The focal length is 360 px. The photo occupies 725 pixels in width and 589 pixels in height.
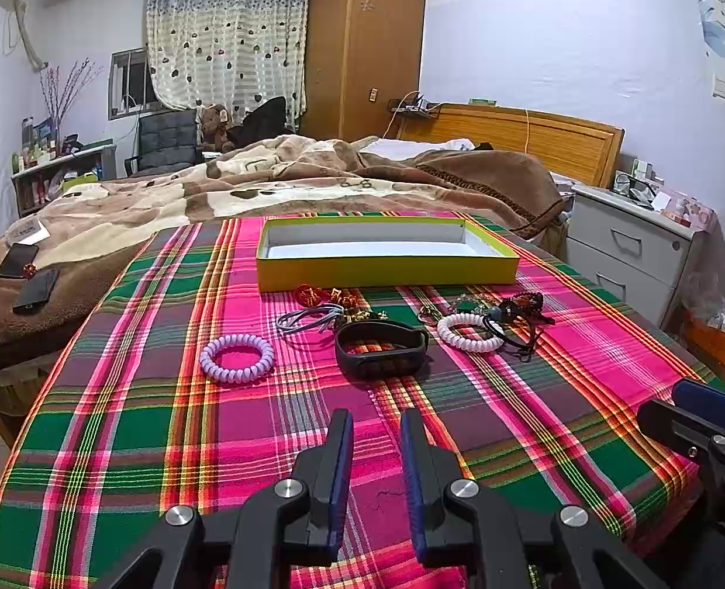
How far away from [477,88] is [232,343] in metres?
2.016

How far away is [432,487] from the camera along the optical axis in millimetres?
75

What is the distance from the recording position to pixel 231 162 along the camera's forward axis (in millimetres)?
1380

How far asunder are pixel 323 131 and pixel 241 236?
2111 millimetres

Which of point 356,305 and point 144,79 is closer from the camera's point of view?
point 356,305

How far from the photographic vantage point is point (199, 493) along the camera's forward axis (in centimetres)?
14.4

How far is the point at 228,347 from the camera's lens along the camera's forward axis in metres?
0.256

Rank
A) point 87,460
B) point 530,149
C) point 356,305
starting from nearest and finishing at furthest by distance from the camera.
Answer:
point 87,460, point 356,305, point 530,149

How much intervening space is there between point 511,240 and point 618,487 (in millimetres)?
466

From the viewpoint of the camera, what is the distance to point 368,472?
0.544 feet

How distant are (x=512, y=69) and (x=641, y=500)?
1.948 meters

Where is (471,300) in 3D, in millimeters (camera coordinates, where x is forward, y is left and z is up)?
(321, -100, -4)

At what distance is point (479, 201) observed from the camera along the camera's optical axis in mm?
994

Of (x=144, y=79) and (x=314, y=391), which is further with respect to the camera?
(x=144, y=79)

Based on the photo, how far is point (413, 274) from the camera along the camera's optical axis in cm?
36.1

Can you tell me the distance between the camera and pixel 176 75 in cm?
203.8

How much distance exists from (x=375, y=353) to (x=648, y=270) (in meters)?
0.941

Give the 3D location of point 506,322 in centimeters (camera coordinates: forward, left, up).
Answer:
(30.9, -13.1, -2.5)

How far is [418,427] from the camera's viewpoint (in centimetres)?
10.4

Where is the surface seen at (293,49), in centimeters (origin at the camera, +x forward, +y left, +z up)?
(231.2, 55.7, 193.3)

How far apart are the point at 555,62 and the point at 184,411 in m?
1.867

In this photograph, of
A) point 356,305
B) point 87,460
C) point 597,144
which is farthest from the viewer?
point 597,144

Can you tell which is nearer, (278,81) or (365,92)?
(365,92)
